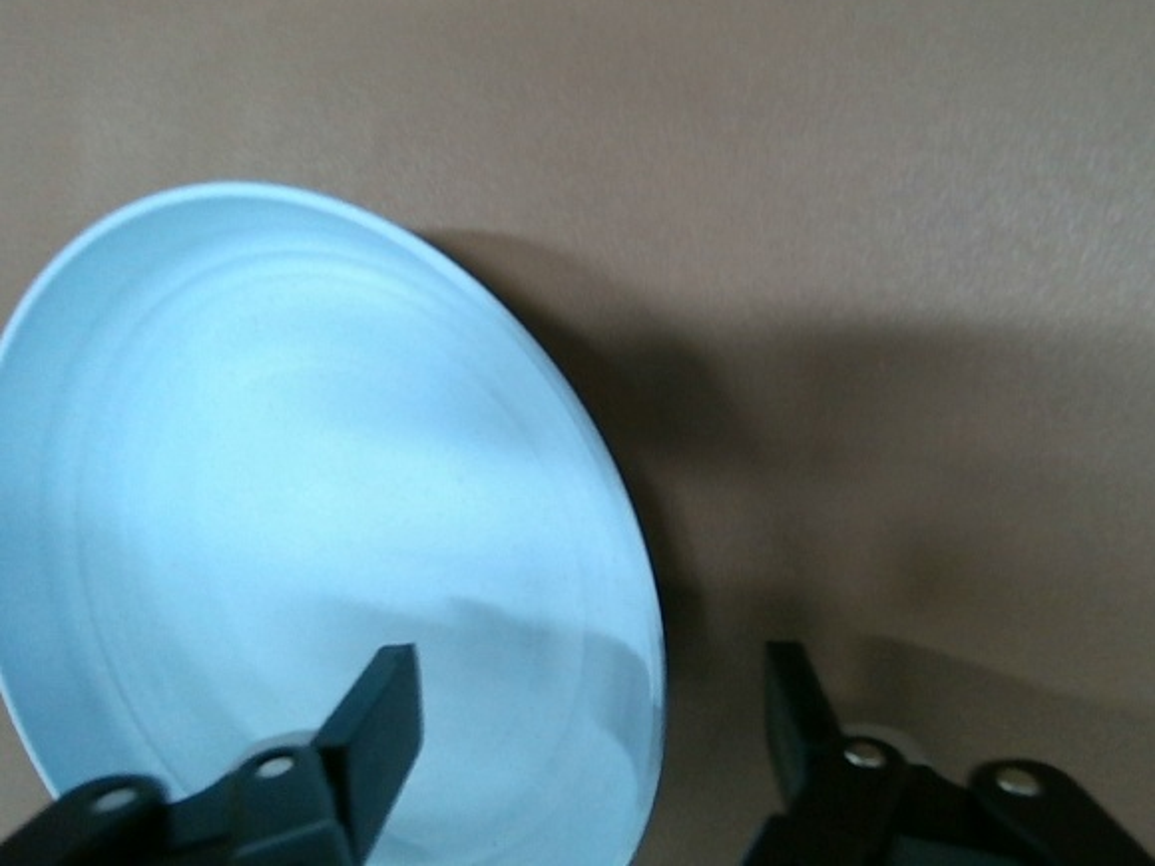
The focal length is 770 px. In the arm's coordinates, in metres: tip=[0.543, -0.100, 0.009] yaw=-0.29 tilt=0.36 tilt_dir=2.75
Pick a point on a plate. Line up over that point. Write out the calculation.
Plate: at (289, 456)
Going straight down, the gripper lands at: (608, 654)
Error right in the image ≈ -0.089 m
Error up in the image ≈ 0.041 m
Image right, in the arm's axes = (cos(yaw), sin(yaw)) = (cos(-0.29), sin(-0.29)) = (0.958, -0.286)
Image up, in the arm's axes = (-sin(yaw), cos(yaw)) = (0.286, 0.958)
Move = error right × image right + error up × image up = -0.089 × (0.958, -0.286) + 0.041 × (0.286, 0.958) = (-0.074, 0.065) m
New position = tip + move = (0.543, -0.100) + (-0.074, 0.065) = (0.469, -0.035) m
Length of the move = √((-0.074)² + 0.065²) = 0.098 m
Lined up to begin with (within 0.02 m)? 0.098 ≥ 0.02, so no
